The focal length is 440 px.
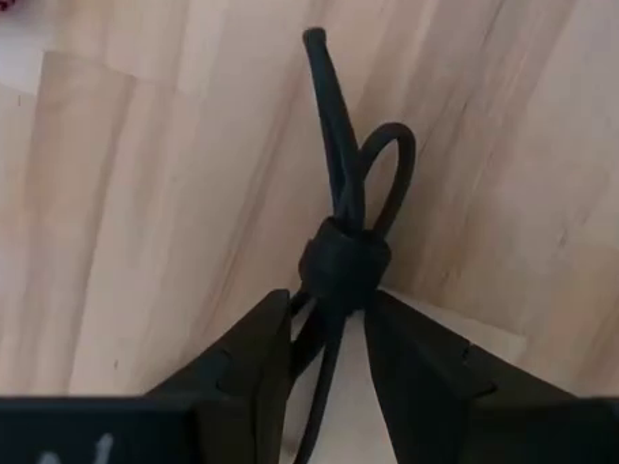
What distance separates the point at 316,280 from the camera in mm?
97

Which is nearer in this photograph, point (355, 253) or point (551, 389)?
point (551, 389)

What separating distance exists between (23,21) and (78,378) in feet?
0.326

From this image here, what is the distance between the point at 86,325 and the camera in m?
0.123

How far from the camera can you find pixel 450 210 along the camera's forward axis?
0.103m

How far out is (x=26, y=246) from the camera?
0.121m

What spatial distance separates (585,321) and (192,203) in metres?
0.098

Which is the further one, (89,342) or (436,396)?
(89,342)

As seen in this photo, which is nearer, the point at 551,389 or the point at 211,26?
the point at 551,389

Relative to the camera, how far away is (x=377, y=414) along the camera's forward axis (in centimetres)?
11.6

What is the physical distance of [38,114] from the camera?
11.2 centimetres

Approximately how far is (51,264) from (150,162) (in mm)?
43

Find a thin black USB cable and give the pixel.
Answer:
(340,252)

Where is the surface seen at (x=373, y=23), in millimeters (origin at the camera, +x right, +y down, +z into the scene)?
(14, -46, 97)

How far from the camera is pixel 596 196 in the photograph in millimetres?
98

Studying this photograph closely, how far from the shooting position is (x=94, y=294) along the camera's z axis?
121 millimetres

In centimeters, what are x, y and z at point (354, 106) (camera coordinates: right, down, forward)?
(1.0, -2.9, 10.1)

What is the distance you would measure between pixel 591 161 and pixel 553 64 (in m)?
0.022
